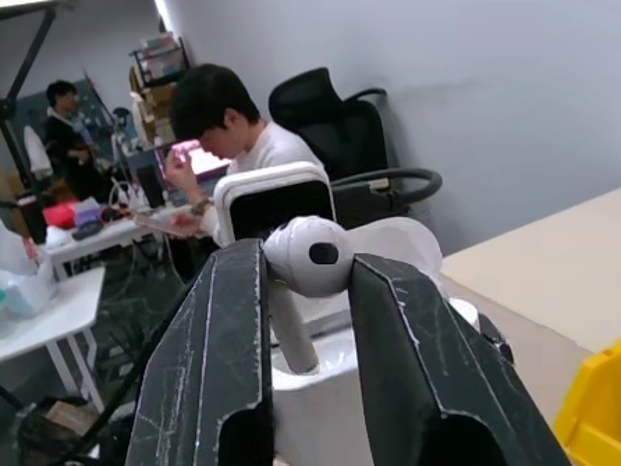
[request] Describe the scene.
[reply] A dark two-jawed gripper holds a white earbud in front of a white object with a dark, screen-like panel. Behind it, a person in a white top sits by a desk with a lit screen, and another person in dark clothes stands further back. There is an empty black office chair by the wall, a pale table on the right and a cluttered white table on the left.
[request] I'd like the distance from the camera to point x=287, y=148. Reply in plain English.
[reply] Somewhere near 50.2 inches.
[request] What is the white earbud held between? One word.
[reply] Jaws
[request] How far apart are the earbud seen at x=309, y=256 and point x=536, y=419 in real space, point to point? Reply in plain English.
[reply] That's roughly 1.8 inches.
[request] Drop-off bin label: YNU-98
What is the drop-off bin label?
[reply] YNU-98
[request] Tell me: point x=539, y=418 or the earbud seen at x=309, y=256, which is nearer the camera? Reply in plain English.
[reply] Point x=539, y=418 is closer.
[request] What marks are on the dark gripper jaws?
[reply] Pale scratches and scuffs
